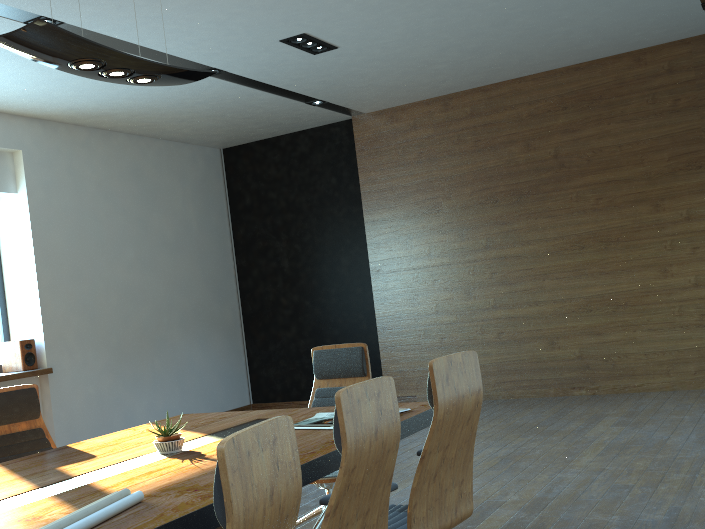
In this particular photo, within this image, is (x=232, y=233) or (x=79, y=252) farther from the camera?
(x=232, y=233)

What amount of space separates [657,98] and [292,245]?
4.86 m

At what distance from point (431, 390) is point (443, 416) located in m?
0.11

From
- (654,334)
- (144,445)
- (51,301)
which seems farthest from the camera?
(654,334)

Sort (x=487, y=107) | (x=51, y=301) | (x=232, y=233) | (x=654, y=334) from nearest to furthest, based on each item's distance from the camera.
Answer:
1. (x=51, y=301)
2. (x=654, y=334)
3. (x=487, y=107)
4. (x=232, y=233)

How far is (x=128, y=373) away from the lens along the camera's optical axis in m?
10.1

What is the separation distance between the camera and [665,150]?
32.2 feet

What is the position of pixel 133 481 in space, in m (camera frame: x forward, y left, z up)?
(3.30, 0.83, -0.83)

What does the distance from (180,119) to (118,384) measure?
316 cm

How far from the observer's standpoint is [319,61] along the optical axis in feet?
28.4

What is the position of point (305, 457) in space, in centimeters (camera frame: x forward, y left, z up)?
(342, 18, -75)

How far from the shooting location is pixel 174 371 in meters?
10.9

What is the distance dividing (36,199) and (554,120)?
5.81m

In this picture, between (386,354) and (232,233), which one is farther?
(232,233)

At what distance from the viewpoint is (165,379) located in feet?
35.2

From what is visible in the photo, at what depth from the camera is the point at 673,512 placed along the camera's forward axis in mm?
5003

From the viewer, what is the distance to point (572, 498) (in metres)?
5.55

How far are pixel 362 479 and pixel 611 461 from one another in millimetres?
4220

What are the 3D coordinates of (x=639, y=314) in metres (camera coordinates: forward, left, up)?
(9.94, -3.14, -0.56)

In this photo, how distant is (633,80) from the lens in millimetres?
9941

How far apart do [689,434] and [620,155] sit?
3793 mm

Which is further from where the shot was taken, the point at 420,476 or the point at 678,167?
the point at 678,167

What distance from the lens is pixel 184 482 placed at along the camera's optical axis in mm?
3165
